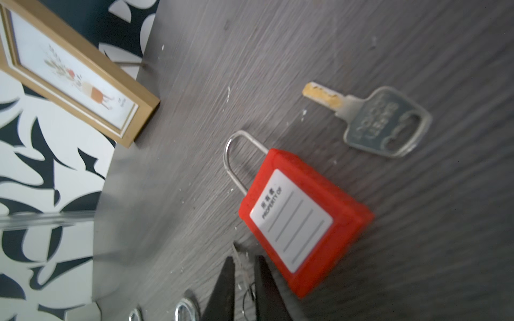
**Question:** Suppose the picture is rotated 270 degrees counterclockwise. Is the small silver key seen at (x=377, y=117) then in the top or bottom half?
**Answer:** bottom

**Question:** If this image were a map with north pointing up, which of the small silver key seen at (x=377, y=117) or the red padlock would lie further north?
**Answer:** the small silver key

